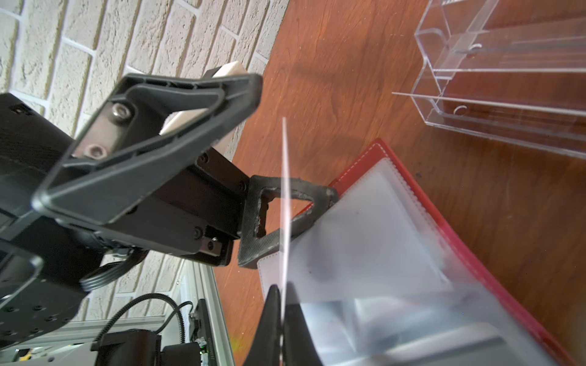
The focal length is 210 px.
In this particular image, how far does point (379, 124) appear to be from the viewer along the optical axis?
0.185 meters

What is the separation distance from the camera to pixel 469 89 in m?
0.134

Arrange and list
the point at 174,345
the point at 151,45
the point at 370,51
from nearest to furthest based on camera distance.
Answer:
the point at 370,51 < the point at 174,345 < the point at 151,45

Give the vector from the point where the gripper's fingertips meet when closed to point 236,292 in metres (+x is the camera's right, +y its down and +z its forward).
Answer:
(-0.069, 0.115, 0.226)

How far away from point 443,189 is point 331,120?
0.441ft

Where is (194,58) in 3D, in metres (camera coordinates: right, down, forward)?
(-0.193, -0.252, 0.461)

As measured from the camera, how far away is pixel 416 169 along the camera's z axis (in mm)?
150

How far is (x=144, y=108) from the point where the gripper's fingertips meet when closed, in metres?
0.101

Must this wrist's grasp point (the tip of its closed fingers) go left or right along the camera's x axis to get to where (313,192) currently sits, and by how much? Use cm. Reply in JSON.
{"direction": "right", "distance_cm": 2.1}

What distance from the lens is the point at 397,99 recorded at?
0.177 metres

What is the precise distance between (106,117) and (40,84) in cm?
47.1

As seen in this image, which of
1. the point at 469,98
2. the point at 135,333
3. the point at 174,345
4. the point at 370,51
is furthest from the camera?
the point at 174,345

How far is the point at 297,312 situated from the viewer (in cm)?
7.4

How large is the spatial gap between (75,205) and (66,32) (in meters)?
0.491

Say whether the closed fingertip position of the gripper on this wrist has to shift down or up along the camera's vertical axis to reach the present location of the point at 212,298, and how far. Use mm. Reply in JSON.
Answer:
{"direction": "down", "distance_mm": 153}

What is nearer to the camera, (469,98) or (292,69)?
(469,98)

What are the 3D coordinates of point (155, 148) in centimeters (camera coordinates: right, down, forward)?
(-4.2, -0.9, 6.9)

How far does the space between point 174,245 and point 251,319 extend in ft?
0.709

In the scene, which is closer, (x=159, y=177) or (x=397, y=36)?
(x=159, y=177)

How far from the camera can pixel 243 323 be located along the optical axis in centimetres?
28.2

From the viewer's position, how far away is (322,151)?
238 millimetres

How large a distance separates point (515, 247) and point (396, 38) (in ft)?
0.589

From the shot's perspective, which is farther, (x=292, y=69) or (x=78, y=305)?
(x=292, y=69)

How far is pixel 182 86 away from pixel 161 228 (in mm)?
65

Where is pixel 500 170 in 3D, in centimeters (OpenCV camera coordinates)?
(12.2, -0.4, 11.4)

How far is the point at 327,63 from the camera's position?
273 millimetres

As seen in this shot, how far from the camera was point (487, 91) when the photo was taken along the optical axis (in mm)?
126
